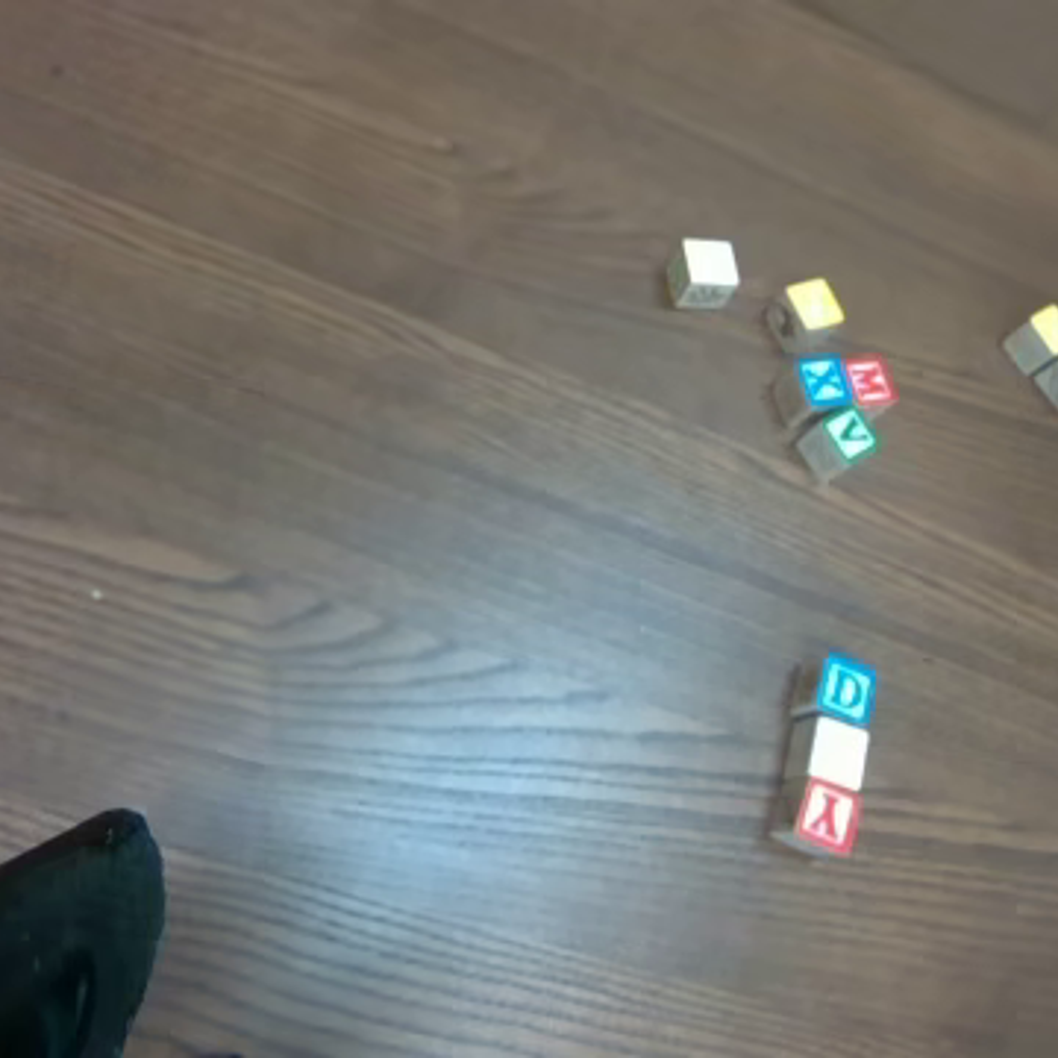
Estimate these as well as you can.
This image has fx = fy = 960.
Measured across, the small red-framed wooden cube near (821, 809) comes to 4 cm.
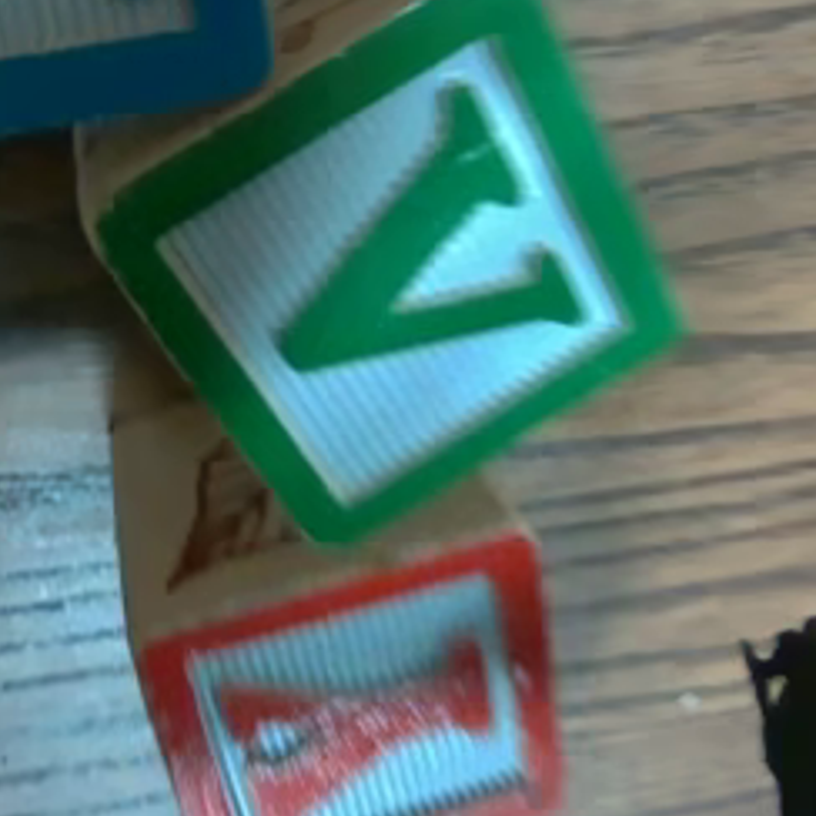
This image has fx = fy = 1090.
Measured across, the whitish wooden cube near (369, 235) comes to 3 cm.
